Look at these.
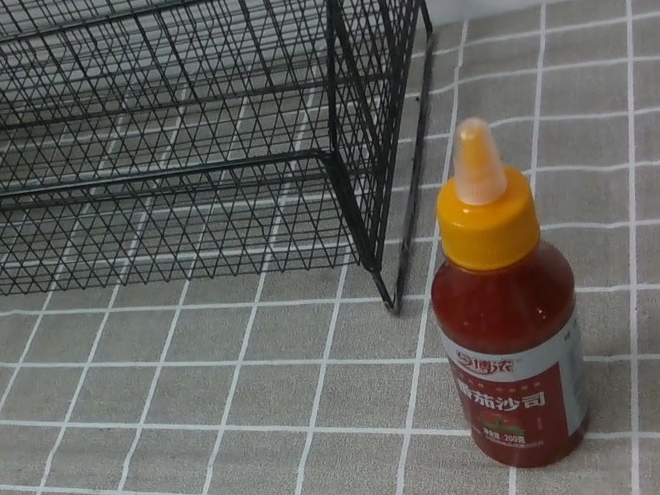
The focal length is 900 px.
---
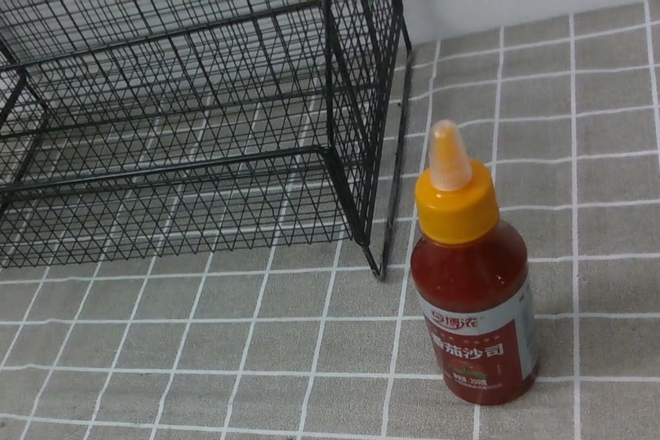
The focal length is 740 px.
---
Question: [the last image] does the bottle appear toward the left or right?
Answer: right

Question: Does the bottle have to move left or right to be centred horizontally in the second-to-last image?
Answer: left

